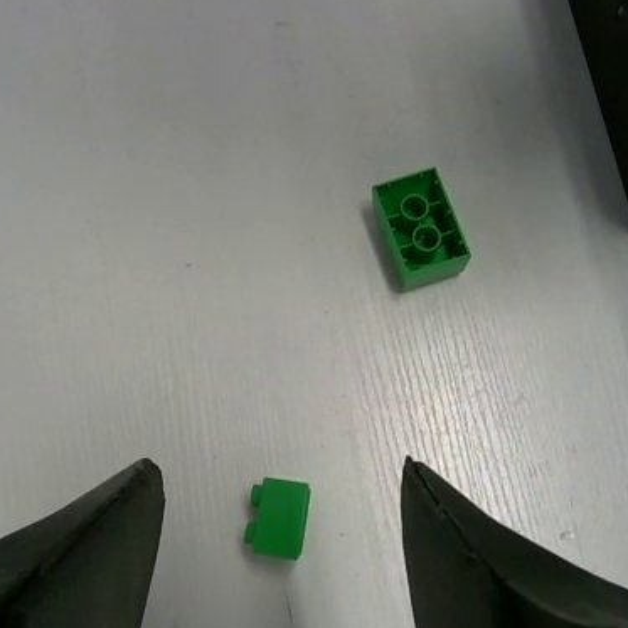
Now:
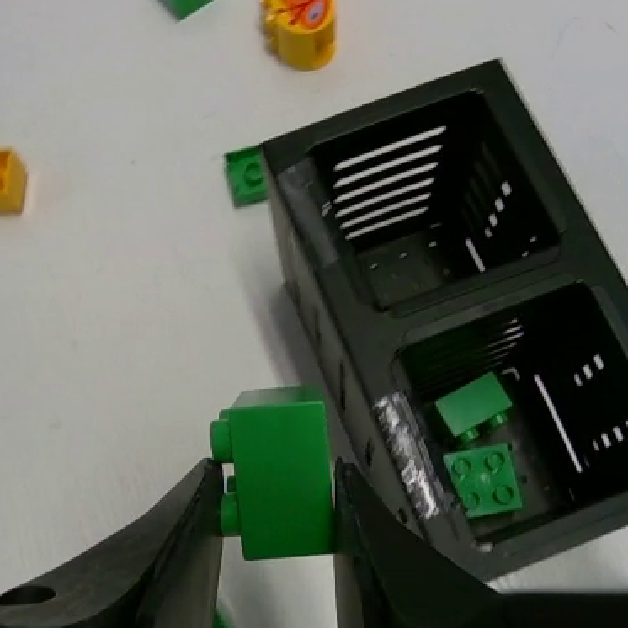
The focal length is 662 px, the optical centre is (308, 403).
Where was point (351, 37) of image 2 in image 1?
out of view
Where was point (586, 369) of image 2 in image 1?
out of view
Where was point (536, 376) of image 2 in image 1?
out of view
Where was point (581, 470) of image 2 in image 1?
out of view
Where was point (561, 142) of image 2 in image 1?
out of view
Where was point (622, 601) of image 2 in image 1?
on the gripper
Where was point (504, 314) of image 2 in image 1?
out of view
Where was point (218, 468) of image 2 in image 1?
on the gripper
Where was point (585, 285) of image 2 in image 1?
out of view
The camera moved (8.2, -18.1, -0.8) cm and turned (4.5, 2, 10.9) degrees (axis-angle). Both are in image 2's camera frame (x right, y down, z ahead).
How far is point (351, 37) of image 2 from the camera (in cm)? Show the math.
Match in image 1: out of view, so can't triangulate
Estimated depth: about 43.3 cm
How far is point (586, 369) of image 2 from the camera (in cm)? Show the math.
Match in image 1: out of view, so can't triangulate
Estimated depth: about 26.4 cm
